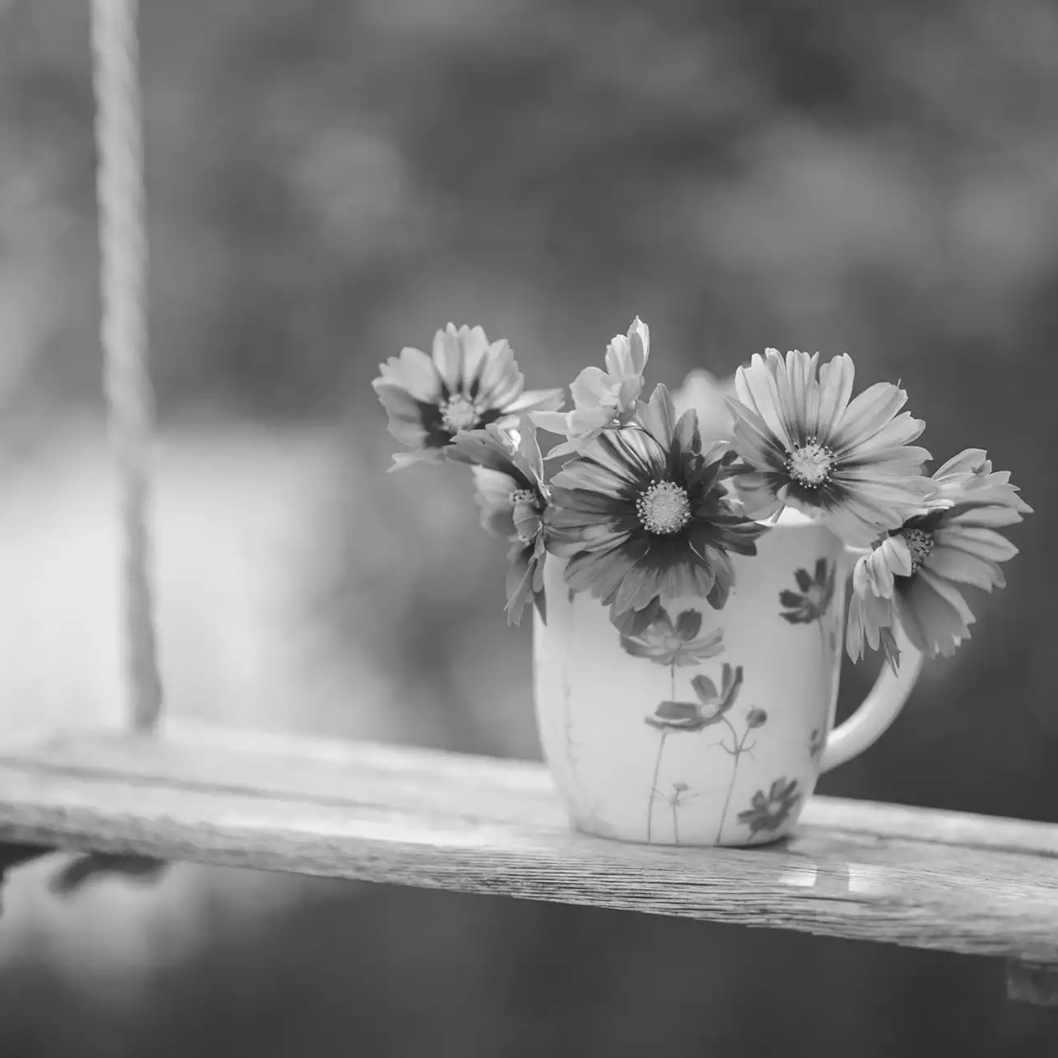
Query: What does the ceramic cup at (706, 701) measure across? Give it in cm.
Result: Roughly 10.7 cm.
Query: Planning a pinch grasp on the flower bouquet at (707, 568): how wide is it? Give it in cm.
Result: Roughly 17.0 cm.
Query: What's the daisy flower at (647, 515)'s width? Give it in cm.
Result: Roughly 6.1 cm.
